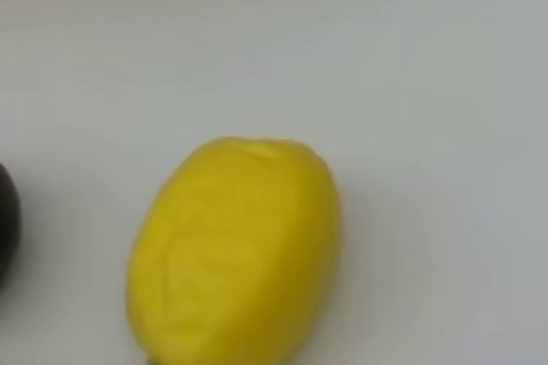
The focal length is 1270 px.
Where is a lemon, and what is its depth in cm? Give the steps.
Location: (230, 266)
Endpoints: (142, 231), (326, 292)
Size in pixels = √((326 - 142)² + (292 - 231)²) = 194 px
Real size ≈ 6.0 cm
Depth = focal length · real size / size in pixels = 1270 · 6.0 / 194 = 39.3 cm
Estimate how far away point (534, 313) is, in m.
0.42
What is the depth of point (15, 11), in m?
0.51
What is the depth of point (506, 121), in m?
0.47
